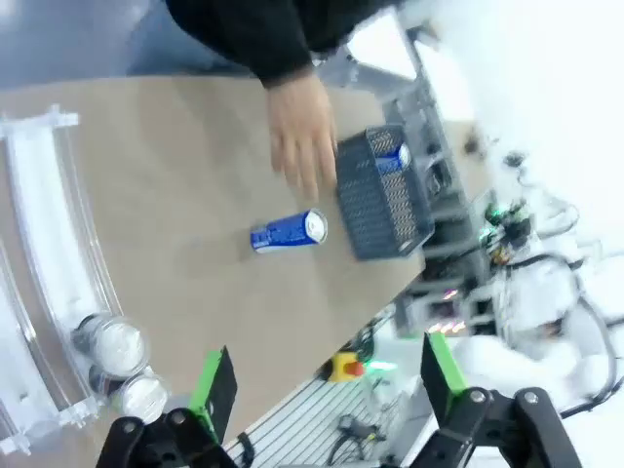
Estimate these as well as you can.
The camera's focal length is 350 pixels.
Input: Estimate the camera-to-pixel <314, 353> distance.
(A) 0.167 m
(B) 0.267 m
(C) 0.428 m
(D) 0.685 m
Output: D
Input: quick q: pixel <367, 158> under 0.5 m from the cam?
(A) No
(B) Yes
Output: A
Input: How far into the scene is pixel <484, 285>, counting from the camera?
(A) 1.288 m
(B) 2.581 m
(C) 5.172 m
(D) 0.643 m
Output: B
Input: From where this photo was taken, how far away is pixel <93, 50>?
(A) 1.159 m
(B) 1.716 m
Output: A
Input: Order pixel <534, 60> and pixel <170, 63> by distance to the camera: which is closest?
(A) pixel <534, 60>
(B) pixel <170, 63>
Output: B
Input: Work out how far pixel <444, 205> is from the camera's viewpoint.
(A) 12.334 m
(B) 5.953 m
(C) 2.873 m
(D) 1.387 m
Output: C
